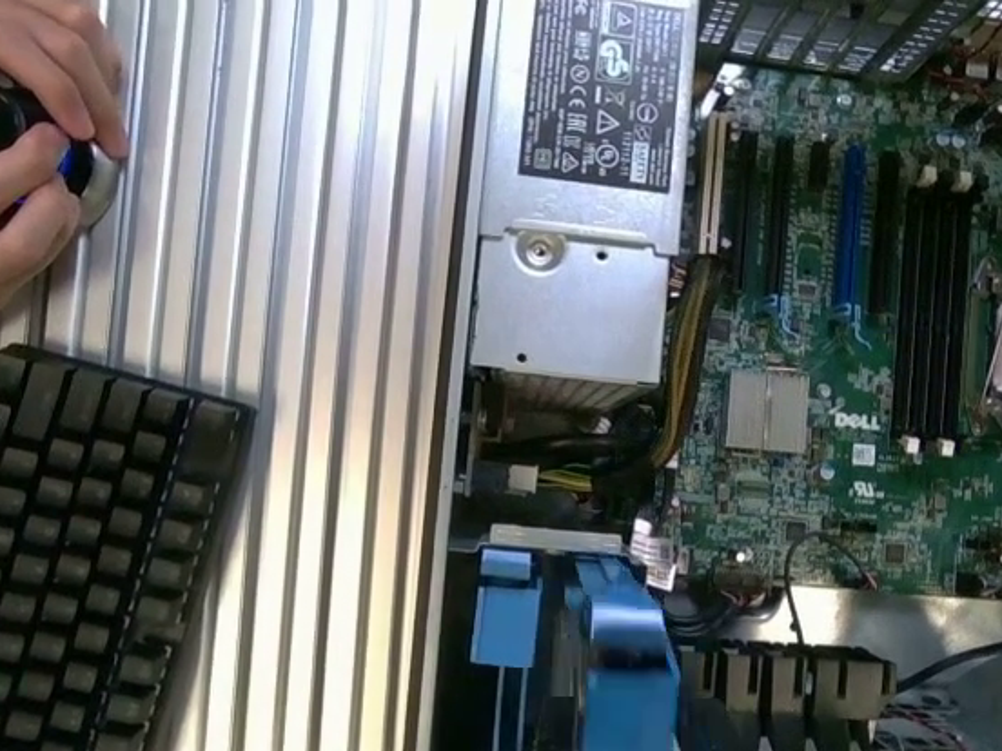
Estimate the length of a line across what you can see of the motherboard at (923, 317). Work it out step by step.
Real span ~ 28.7 cm
Opposite edges: (910, 591), (935, 67)
Span in pixels = sqrt((935 - 910)**2 + (591 - 67)**2) = 525 px
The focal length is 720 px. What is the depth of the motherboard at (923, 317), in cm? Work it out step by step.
Distance = focal length * real span / span in pixels = 720 * 28.7 / 525 = 39.4 cm
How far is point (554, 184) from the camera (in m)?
0.229
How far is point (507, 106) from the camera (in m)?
0.227
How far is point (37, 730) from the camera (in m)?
0.334
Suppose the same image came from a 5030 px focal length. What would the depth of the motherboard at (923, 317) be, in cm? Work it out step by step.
Distance = focal length * real span / span in pixels = 5030 * 28.7 / 525 = 275.0 cm
